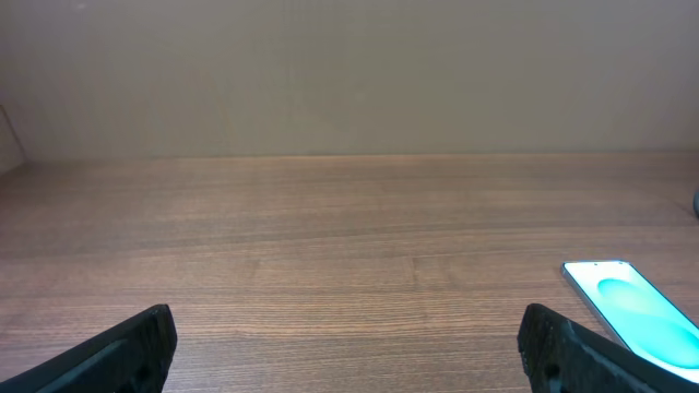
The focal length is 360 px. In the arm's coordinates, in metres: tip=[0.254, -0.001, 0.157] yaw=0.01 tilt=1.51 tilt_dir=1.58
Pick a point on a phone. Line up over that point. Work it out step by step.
Phone: at (649, 326)
Going straight down, the gripper lands: below the picture
Gap right in the picture ≈ 0.250 m
Gap up in the picture ≈ 0.138 m
Picture right, in the arm's axes = (cos(yaw), sin(yaw)) = (cos(0.01), sin(0.01)) = (1.000, 0.010)
Picture up, in the arm's axes = (-sin(yaw), cos(yaw)) = (-0.010, 1.000)
Move = gap right · picture right + gap up · picture up = 0.250 · (1.000, 0.010) + 0.138 · (-0.010, 1.000) = (0.249, 0.141) m
New position = tip + move = (0.254, -0.001) + (0.249, 0.141) = (0.503, 0.140) m
Distance to move = √(0.249² + 0.141²) = 0.286 m
Already lined up (within 0.02 m)? 0.286 ≥ 0.02, so no
